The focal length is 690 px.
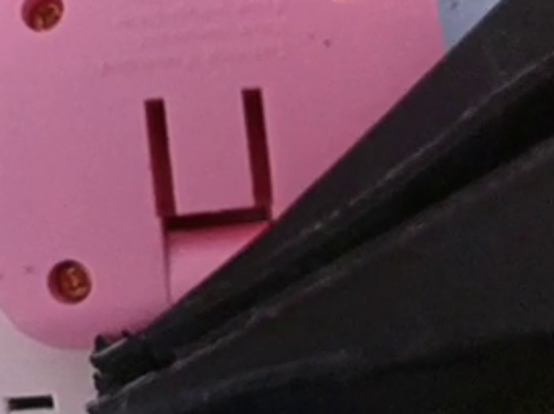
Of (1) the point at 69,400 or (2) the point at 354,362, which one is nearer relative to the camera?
(2) the point at 354,362

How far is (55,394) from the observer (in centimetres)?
9.9

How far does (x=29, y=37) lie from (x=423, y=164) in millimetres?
52

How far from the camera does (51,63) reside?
0.271 feet

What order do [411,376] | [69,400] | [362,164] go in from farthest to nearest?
[69,400], [362,164], [411,376]

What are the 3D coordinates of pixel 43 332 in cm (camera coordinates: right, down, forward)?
(-3.0, 1.6, 8.4)

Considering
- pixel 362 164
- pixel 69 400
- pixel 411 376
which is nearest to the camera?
pixel 411 376

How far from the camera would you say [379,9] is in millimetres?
87

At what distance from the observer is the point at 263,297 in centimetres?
7.3

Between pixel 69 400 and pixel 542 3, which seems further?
pixel 69 400

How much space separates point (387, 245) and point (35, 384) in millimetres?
65

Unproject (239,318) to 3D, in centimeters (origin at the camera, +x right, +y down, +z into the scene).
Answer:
(-0.4, 1.2, 7.3)

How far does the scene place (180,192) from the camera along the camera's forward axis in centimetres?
8.5

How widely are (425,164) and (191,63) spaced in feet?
0.115

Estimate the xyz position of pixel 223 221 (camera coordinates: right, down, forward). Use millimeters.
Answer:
(-7, 2, 89)

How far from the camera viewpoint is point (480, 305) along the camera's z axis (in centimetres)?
4.7

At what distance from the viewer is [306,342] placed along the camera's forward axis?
0.197 feet

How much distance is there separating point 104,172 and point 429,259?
0.149ft

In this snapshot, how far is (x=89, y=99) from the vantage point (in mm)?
83

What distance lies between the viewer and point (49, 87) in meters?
0.083

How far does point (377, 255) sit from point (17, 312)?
0.161 ft

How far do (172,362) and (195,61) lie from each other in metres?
0.037

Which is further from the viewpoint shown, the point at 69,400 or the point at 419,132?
the point at 69,400
